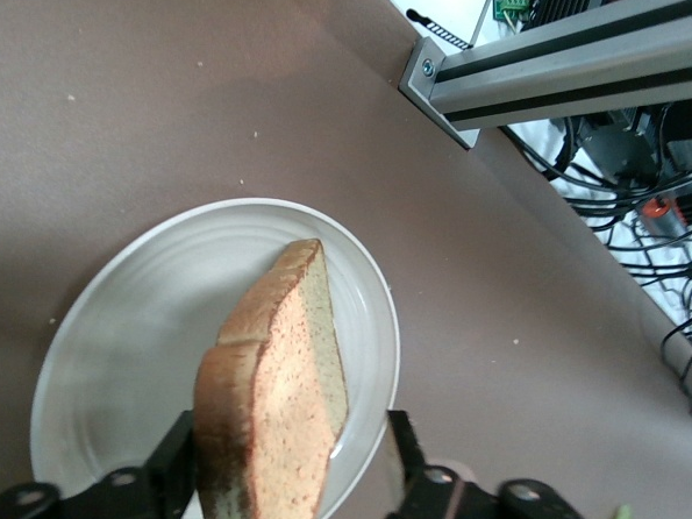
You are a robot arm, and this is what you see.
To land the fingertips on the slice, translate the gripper 0.7cm left, 2.1cm up and 1.8cm back.
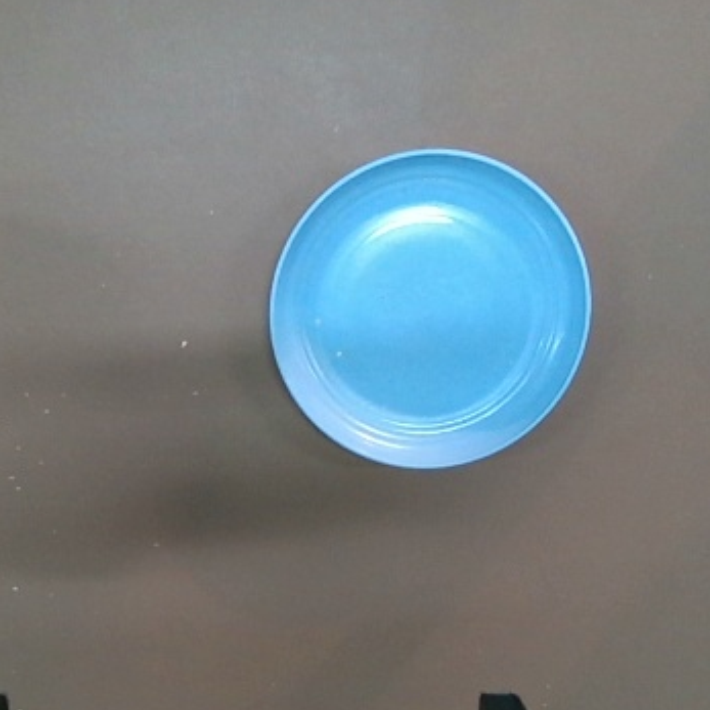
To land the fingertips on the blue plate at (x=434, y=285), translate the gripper 9.6cm right, 10.9cm up and 34.8cm forward.
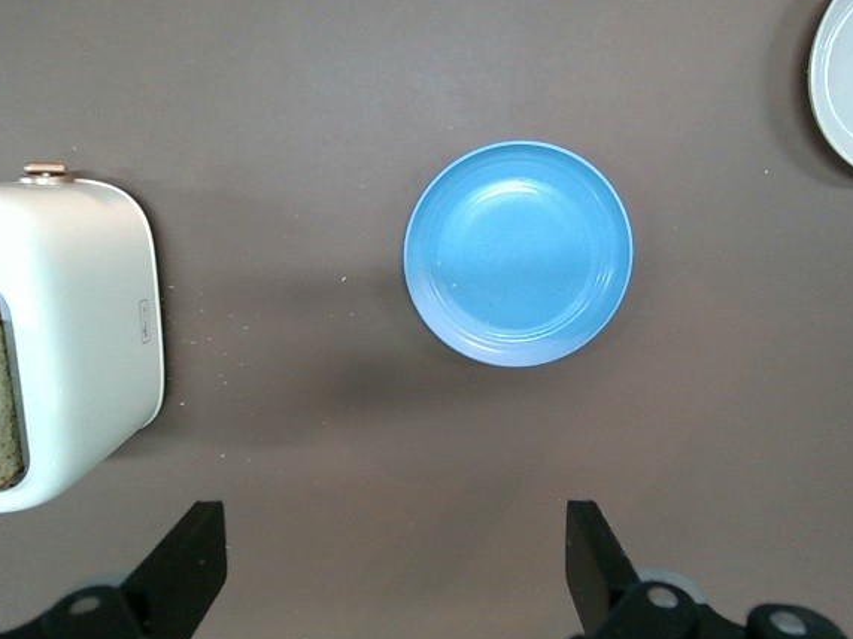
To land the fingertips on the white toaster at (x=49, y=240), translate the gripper 24.2cm left, 7.7cm up and 21.9cm forward.
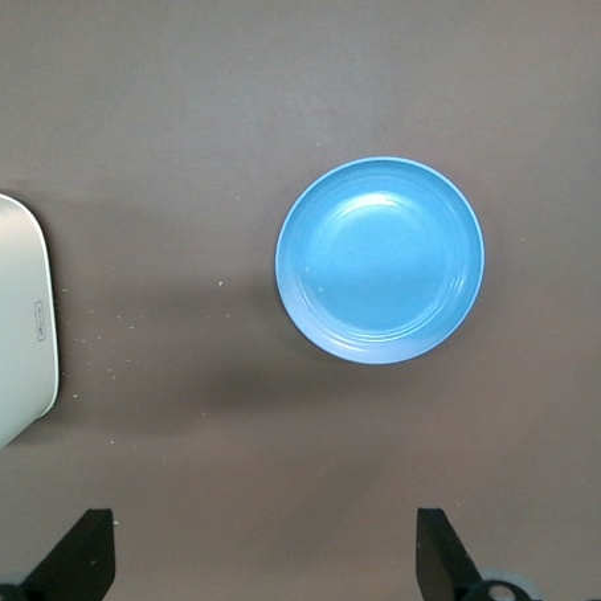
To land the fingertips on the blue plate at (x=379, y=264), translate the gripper 8.8cm right, 9.0cm up and 35.0cm forward.
